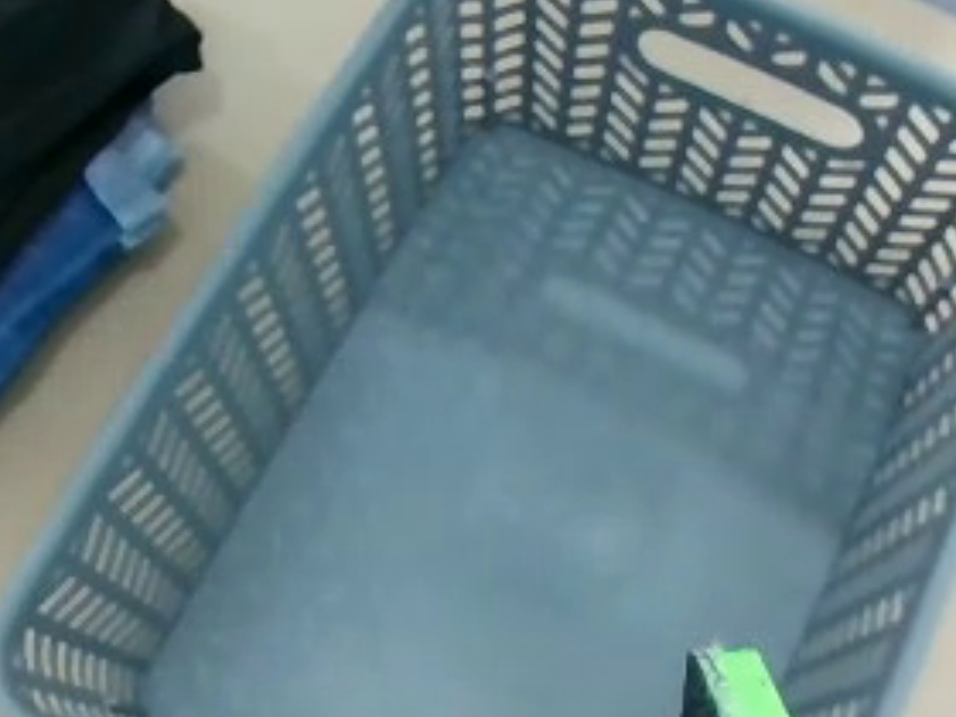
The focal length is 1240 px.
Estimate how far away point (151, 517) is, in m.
0.378
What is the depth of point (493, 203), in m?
0.489
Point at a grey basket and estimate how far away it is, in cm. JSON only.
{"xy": [582, 367], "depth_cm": 46.2}
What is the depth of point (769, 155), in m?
0.433
